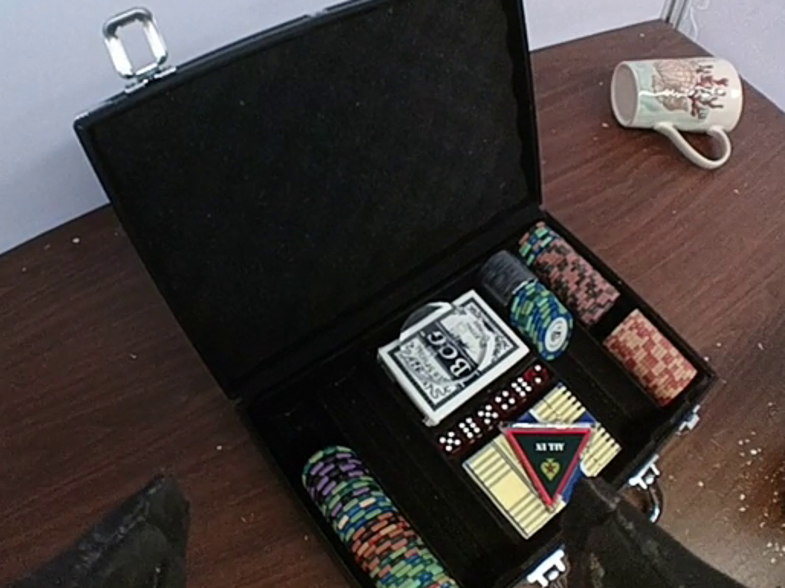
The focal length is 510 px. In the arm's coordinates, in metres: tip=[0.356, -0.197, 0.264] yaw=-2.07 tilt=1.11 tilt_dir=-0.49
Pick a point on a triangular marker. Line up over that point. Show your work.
Triangular marker: at (549, 451)
Spot straight below the gripper: (383, 566)
Error right in the picture ≈ 0.108 m
Error up in the picture ≈ 0.070 m
Picture right, in the arm's axes = (cos(yaw), sin(yaw)) = (cos(-2.07), sin(-2.07)) = (-0.479, -0.878)
Picture up, in the arm's axes = (-sin(yaw), cos(yaw)) = (0.878, -0.479)
Move = error right × picture right + error up × picture up = 0.108 × (-0.479, -0.878) + 0.070 × (0.878, -0.479) = (0.010, -0.128) m
New position = tip + move = (0.356, -0.197) + (0.010, -0.128) = (0.366, -0.325) m
Length of the move = √(0.010² + (-0.128)²) = 0.128 m
Lined up to begin with (within 0.02 m)? 0.128 ≥ 0.02, so no
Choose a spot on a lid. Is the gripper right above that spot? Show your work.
Lid: at (307, 164)
Spot straight below the gripper: (383, 566)
Error right in the picture ≈ -0.044 m
Error up in the picture ≈ 0.210 m
Picture right, in the arm's axes = (cos(yaw), sin(yaw)) = (cos(-2.07), sin(-2.07)) = (-0.479, -0.878)
Picture up, in the arm's axes = (-sin(yaw), cos(yaw)) = (0.878, -0.479)
Move = error right × picture right + error up × picture up = -0.044 × (-0.479, -0.878) + 0.210 × (0.878, -0.479) = (0.205, -0.062) m
New position = tip + move = (0.356, -0.197) + (0.205, -0.062) = (0.561, -0.259) m
Length of the move = √(0.205² + (-0.062)²) = 0.214 m
Lined up (within 0.02 m)? 0.214 ≥ 0.02, so no
